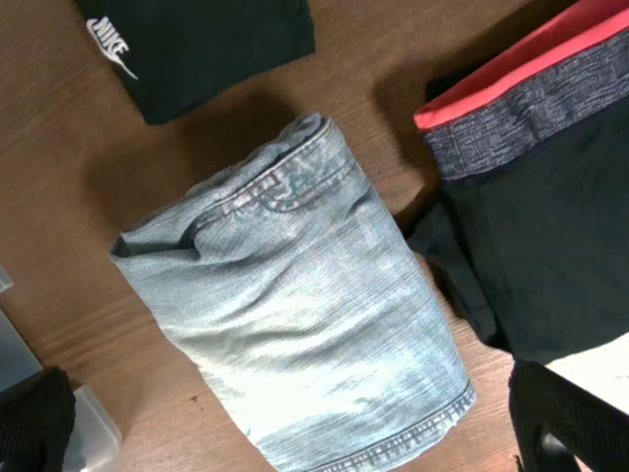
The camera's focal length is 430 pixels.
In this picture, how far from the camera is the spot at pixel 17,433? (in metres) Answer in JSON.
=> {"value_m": 0.071}
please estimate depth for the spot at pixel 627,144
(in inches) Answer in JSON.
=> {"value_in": 10.7}
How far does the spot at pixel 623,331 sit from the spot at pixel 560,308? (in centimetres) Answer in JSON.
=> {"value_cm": 4.9}
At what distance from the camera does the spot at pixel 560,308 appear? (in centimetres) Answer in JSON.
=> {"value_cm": 29.1}
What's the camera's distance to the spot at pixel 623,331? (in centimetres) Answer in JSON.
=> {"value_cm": 30.1}
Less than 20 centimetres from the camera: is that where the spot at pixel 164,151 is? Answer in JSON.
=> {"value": false}
